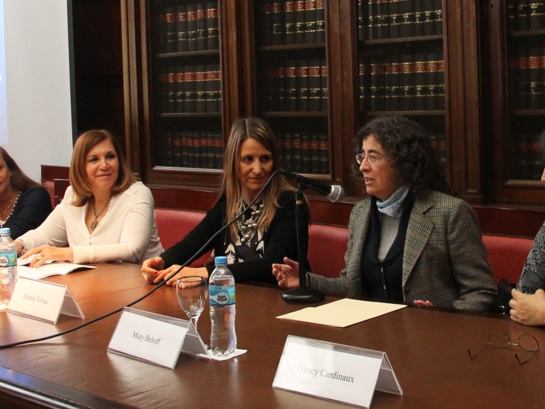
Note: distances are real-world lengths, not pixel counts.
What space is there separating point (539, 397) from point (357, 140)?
1496mm

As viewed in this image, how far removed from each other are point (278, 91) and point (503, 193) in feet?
4.22

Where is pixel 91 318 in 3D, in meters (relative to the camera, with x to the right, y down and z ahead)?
(-0.46, 0.29, 2.08)

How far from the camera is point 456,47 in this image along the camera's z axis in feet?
10.9

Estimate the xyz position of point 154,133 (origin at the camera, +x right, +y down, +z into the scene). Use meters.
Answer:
(-0.65, -0.39, 4.54)

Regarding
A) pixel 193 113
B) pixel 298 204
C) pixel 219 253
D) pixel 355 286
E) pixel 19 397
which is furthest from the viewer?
pixel 193 113

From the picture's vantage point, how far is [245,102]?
13.5 feet

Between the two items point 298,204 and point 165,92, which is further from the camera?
point 165,92

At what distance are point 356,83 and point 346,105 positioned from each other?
0.11 metres

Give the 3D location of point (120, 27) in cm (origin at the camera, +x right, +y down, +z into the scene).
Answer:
(-96, -112, 519)

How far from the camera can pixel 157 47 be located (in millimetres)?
4464

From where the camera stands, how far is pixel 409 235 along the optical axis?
2.46 meters

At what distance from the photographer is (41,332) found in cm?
196

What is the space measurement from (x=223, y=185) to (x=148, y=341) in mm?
1424

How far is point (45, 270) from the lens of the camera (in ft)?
9.07

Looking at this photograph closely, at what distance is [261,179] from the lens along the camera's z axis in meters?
2.94

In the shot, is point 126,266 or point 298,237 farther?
point 126,266

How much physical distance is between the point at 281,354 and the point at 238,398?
0.26m

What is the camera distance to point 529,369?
4.82ft

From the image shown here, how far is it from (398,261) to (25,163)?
11.1 feet

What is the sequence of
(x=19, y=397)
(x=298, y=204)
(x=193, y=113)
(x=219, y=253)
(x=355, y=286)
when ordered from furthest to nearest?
(x=193, y=113) → (x=219, y=253) → (x=355, y=286) → (x=298, y=204) → (x=19, y=397)

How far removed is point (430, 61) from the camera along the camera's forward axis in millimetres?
3463

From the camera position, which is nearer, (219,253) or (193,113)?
(219,253)
